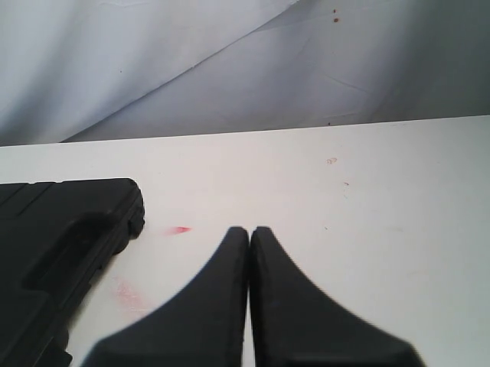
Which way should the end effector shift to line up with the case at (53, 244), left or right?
left

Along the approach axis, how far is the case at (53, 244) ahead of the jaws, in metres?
about 0.232 m

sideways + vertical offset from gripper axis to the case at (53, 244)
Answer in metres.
left 0.190 m, then down 0.131 m

